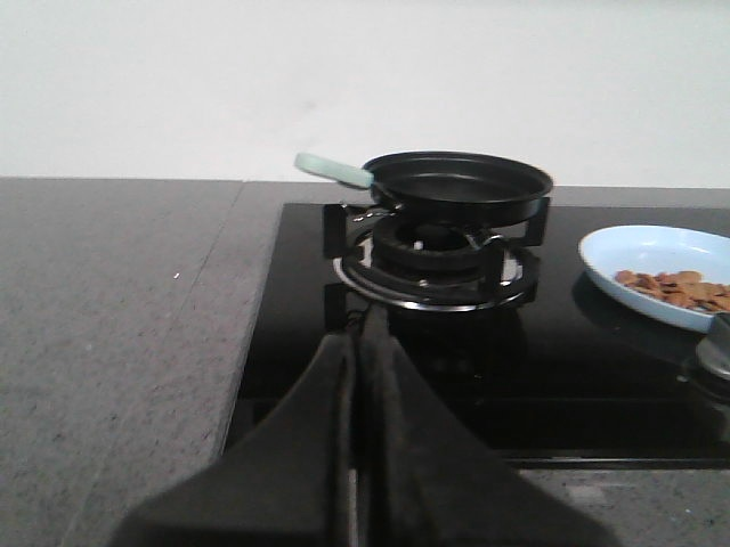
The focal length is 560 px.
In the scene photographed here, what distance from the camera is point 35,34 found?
662mm

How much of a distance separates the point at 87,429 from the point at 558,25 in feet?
2.172

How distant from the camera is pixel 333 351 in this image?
11.5cm

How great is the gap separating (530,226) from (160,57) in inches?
18.94

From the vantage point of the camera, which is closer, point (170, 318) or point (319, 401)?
point (319, 401)

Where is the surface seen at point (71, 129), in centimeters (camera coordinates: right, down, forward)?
(-37.3, -15.1, 71.4)

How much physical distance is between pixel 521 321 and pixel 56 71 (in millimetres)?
617

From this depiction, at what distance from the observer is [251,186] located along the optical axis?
736 millimetres

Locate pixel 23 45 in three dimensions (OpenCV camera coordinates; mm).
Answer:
(-405, -241, 666)

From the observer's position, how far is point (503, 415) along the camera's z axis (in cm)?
33.1

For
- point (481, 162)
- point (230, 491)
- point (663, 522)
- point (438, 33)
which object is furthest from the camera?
point (438, 33)

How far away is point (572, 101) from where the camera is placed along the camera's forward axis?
0.737 meters

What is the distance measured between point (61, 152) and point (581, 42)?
2.217ft

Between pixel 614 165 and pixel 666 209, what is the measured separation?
0.371 feet

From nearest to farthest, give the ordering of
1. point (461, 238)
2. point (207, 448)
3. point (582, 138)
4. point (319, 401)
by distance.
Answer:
1. point (319, 401)
2. point (207, 448)
3. point (461, 238)
4. point (582, 138)

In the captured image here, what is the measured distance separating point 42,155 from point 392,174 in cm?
48.3

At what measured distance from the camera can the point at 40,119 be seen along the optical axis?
0.706 m

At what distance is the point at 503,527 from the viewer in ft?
0.182

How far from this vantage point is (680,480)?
29.0 centimetres

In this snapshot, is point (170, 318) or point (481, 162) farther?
point (481, 162)

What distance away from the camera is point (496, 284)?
43.5 cm

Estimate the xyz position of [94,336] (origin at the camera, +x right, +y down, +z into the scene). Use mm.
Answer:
(-196, 64, 406)

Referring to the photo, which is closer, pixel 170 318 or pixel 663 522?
pixel 663 522
